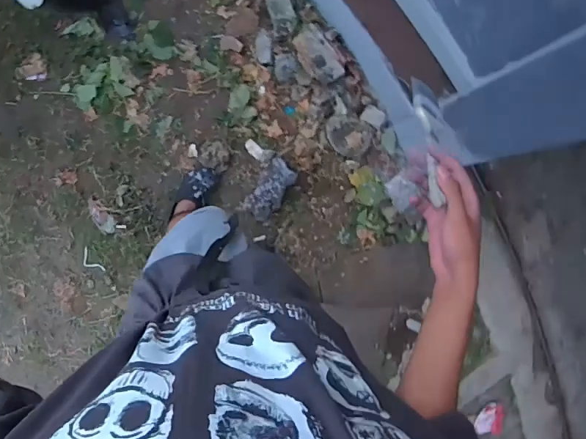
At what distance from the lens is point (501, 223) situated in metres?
1.621

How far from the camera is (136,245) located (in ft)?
4.882

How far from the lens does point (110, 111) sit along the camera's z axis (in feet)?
4.775

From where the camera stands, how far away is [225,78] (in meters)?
1.482

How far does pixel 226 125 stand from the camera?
4.901 ft

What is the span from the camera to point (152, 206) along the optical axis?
1478mm

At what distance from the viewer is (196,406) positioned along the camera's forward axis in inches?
10.52

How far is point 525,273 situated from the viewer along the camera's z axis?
1659 millimetres

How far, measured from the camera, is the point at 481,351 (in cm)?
167.2

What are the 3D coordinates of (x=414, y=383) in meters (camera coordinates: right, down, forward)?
(0.151, 0.188, 0.493)
